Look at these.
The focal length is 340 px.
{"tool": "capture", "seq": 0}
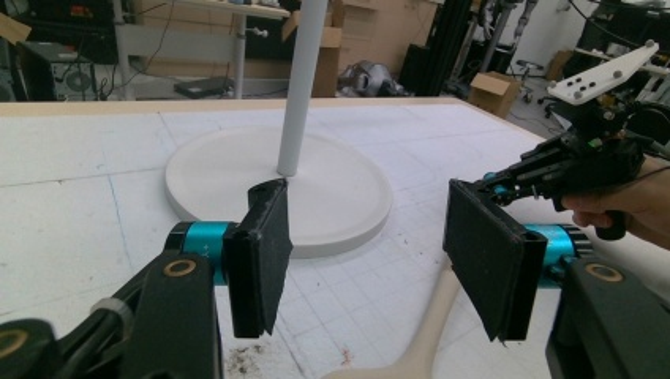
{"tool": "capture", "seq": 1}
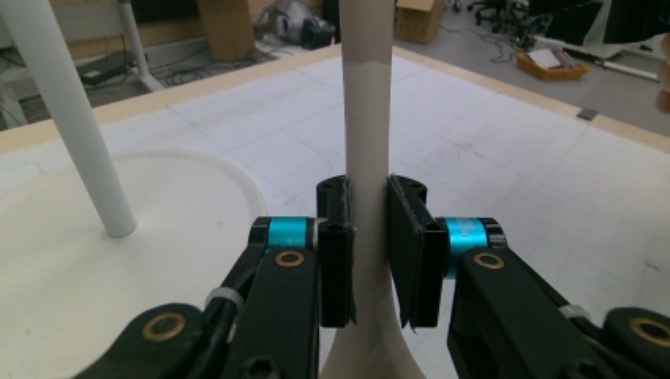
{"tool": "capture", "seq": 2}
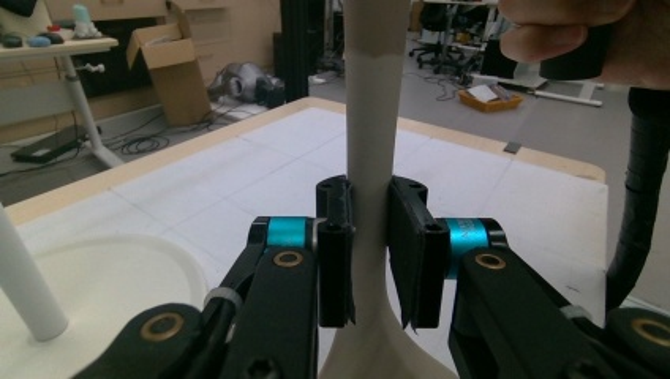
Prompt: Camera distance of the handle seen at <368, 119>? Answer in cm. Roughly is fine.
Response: approx. 9 centimetres

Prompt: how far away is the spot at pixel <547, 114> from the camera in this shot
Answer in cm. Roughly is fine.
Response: approx. 256 centimetres

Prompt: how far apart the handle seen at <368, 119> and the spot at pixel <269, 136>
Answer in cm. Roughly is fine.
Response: approx. 49 centimetres

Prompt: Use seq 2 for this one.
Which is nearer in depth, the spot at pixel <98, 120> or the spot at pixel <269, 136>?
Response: the spot at pixel <269, 136>

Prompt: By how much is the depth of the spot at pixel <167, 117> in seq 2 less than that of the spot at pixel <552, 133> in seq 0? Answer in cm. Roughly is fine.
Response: 88 centimetres

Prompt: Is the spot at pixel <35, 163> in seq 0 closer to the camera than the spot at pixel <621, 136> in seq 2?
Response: yes

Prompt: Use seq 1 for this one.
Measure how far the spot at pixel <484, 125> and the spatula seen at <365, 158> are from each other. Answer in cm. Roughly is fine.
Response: approx. 40 centimetres

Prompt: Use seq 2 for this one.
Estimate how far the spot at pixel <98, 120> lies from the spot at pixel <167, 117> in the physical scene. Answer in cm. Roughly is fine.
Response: approx. 53 centimetres

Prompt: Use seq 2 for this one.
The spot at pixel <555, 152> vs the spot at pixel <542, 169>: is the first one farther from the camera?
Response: yes

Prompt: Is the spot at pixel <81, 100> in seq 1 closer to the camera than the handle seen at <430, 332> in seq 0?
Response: yes

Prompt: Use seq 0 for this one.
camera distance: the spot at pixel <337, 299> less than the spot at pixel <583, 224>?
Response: yes

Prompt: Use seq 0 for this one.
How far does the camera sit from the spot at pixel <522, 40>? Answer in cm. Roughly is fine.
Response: approx. 360 centimetres

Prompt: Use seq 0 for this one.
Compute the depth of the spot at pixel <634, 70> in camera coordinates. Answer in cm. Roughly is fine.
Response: approx. 27 centimetres

